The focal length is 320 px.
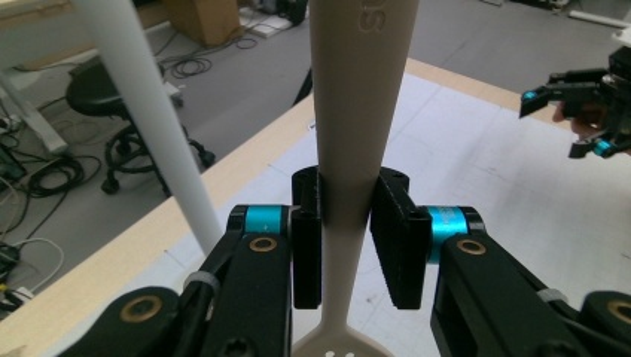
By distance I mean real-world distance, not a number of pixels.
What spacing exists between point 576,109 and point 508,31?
90.98 inches

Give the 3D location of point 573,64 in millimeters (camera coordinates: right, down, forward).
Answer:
(1574, -683, 1937)

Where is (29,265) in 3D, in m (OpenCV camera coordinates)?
(-0.985, 0.305, 1.104)

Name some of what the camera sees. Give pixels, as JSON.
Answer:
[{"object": "handle", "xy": [350, 134]}]

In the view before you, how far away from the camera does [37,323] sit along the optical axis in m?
0.362

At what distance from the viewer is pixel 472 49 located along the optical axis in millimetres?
2064

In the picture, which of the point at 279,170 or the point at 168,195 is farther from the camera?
the point at 168,195

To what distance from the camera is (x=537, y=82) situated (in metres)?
1.807

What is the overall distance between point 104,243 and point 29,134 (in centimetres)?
79.6

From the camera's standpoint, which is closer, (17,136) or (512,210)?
(512,210)

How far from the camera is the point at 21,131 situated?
1514mm

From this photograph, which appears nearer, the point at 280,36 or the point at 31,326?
the point at 31,326

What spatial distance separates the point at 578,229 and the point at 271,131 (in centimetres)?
49.2

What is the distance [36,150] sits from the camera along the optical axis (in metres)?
1.432

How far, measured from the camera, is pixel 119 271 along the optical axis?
0.402 m

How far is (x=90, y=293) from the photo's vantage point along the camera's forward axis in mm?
383

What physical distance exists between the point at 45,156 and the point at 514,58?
2.586 m

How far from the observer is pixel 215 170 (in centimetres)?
52.3
